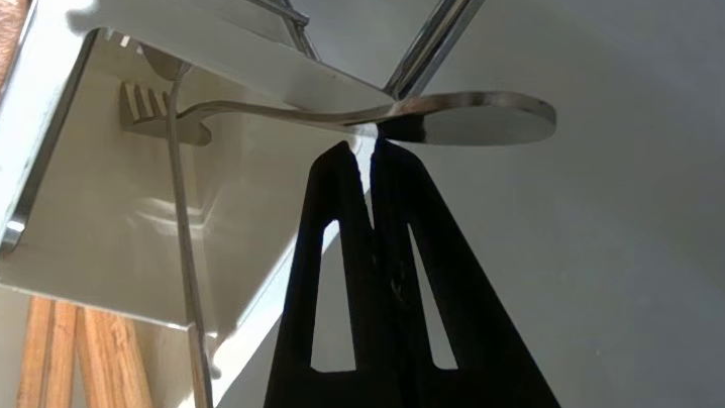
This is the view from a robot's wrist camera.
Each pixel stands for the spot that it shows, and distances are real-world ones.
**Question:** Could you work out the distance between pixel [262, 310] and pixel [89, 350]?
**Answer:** As the crow flies, pixel [262, 310] to pixel [89, 350] is 0.075 m.

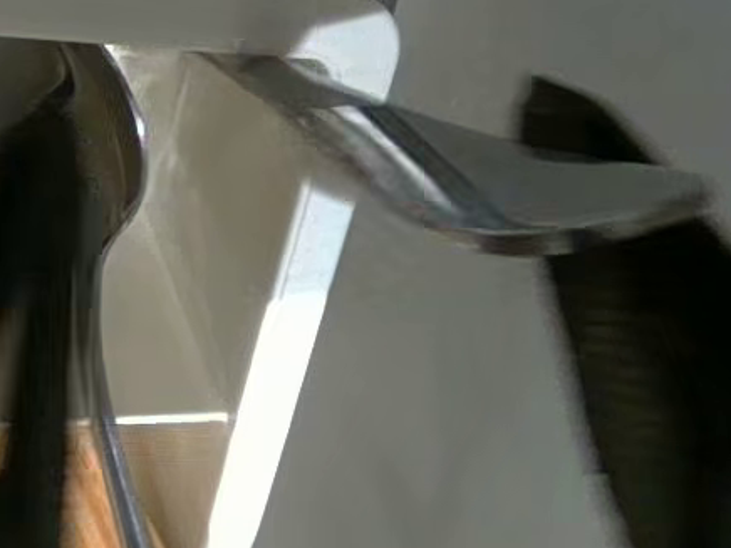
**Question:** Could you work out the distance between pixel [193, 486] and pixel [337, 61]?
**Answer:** As the crow flies, pixel [193, 486] to pixel [337, 61] is 0.091 m.

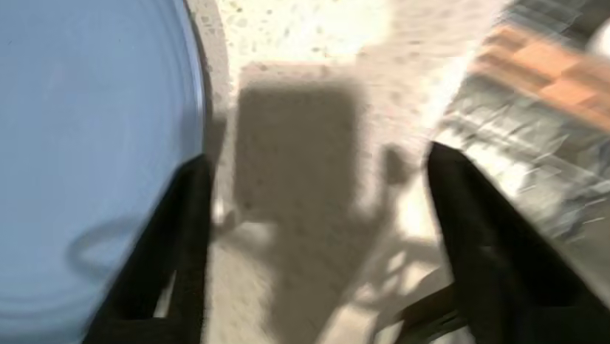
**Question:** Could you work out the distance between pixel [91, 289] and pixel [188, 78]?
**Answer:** As the crow flies, pixel [91, 289] to pixel [188, 78] is 0.095 m.

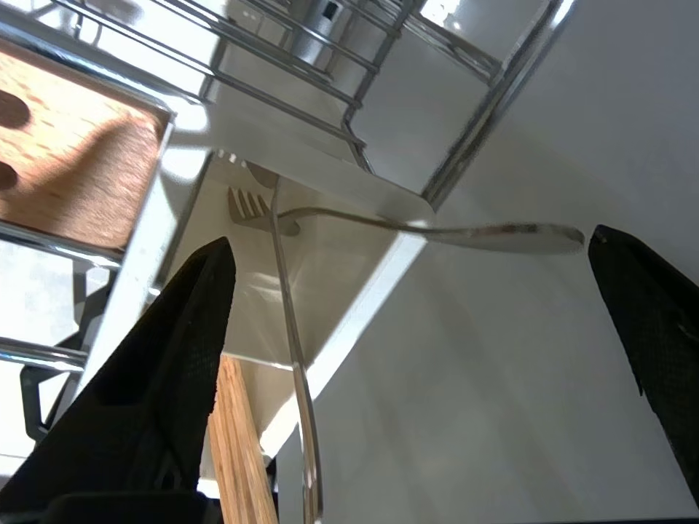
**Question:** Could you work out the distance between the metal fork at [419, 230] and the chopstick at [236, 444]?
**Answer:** As the crow flies, the metal fork at [419, 230] to the chopstick at [236, 444] is 0.118 m.

